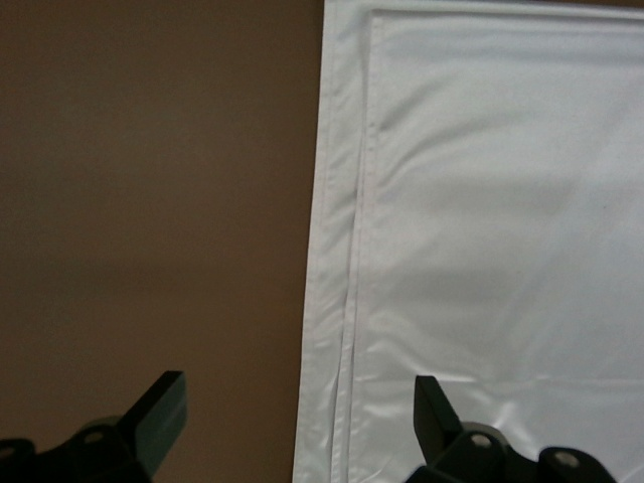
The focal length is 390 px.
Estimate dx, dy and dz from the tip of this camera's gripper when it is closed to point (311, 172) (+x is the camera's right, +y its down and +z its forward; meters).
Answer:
(-0.003, -0.132, 0.207)

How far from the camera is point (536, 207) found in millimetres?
379

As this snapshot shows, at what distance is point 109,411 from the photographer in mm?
419

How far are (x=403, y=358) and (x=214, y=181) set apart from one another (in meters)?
0.262

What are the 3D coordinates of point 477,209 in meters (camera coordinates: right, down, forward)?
(0.148, -0.035, 0.379)

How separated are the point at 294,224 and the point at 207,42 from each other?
7.14 inches

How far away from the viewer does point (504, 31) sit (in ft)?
1.132

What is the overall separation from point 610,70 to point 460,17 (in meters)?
0.148

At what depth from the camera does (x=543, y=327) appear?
1.324 feet

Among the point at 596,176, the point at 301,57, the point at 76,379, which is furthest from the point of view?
the point at 76,379

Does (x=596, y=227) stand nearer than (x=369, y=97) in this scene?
No

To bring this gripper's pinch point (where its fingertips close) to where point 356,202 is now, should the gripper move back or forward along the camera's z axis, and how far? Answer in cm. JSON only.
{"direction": "forward", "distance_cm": 21.1}

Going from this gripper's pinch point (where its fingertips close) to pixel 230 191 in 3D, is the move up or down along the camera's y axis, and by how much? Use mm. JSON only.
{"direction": "up", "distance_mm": 114}

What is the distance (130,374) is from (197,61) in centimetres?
32.2

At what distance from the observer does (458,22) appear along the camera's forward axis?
34.3cm

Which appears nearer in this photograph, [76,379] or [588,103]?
[588,103]

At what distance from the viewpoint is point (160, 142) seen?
364mm

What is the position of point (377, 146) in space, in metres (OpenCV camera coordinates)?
(0.049, -0.093, 0.365)

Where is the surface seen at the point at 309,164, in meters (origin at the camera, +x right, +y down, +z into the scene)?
(-0.015, -0.077, 0.369)

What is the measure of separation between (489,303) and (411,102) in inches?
8.45

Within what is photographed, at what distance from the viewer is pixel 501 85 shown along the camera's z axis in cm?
35.6

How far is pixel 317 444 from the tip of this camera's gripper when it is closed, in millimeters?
306

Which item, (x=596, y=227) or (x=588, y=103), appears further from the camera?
(x=596, y=227)

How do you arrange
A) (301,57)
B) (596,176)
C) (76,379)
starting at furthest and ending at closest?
1. (76,379)
2. (596,176)
3. (301,57)

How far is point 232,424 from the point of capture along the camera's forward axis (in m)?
0.424

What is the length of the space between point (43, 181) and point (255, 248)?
0.210 m

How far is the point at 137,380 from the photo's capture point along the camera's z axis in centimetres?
41.2
